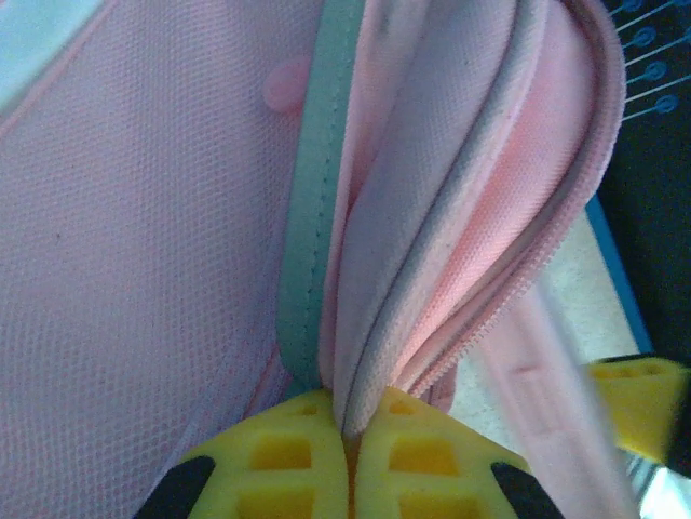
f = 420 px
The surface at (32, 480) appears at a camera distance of 107 millimetres.
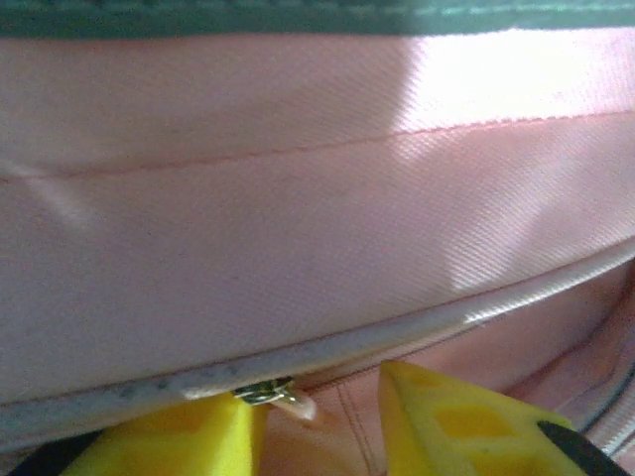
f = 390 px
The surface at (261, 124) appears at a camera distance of 61 millimetres.
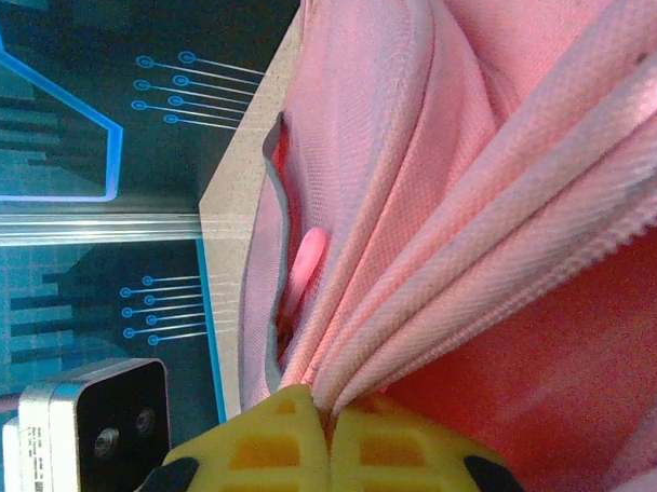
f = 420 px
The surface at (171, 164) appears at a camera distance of 628 millimetres.
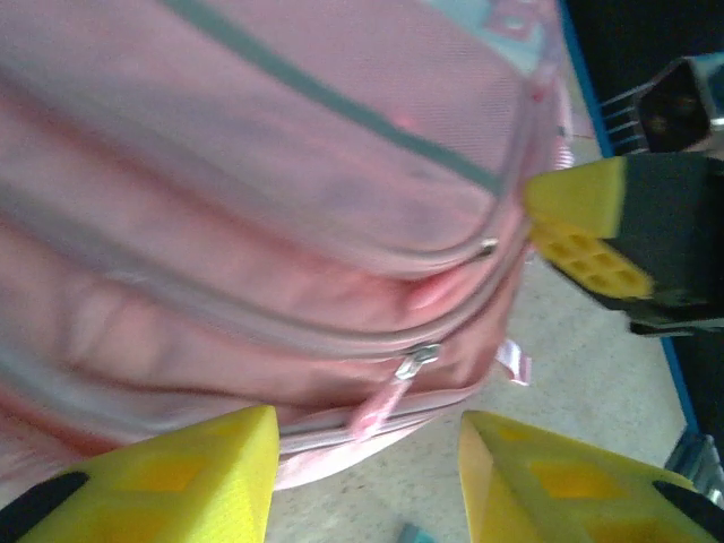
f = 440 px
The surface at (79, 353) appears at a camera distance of 133 millimetres.
